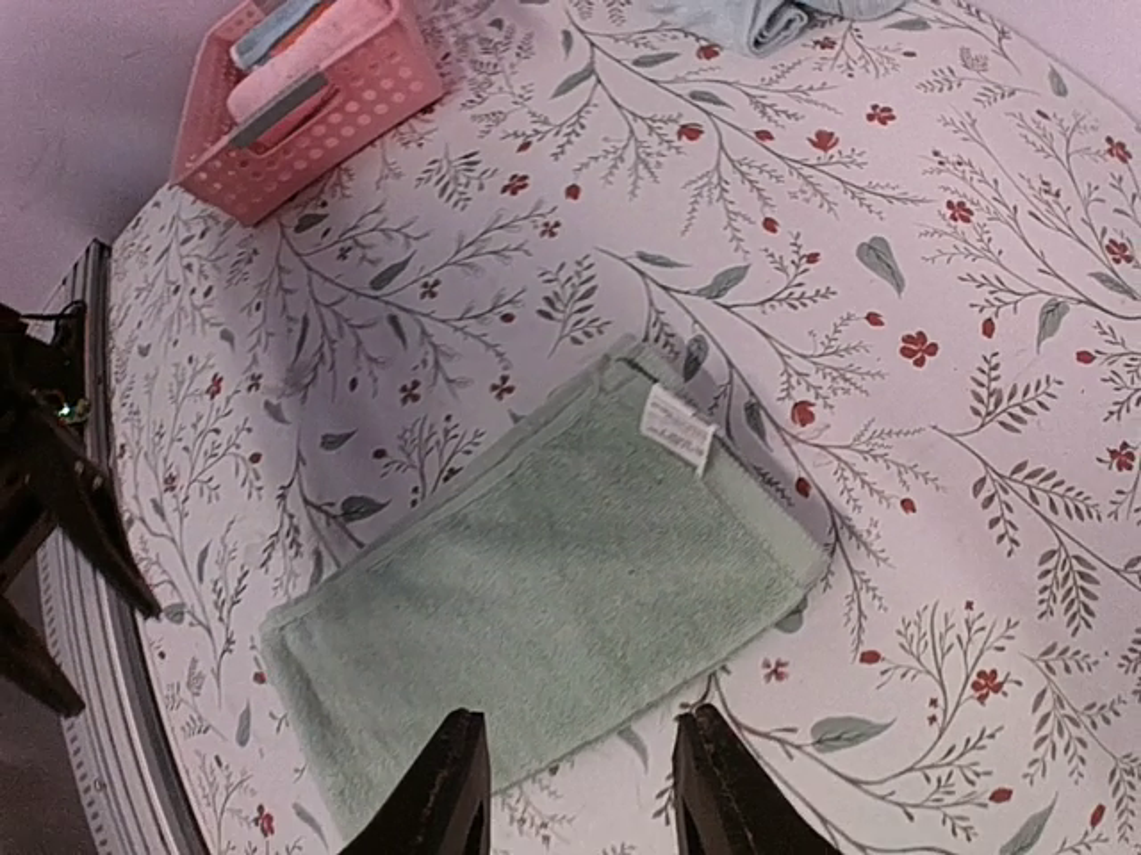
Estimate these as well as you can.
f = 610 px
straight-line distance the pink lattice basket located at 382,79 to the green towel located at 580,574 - 34.4 centimetres
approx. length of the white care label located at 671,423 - 2.9 centimetres
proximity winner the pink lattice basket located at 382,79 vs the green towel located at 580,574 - the green towel
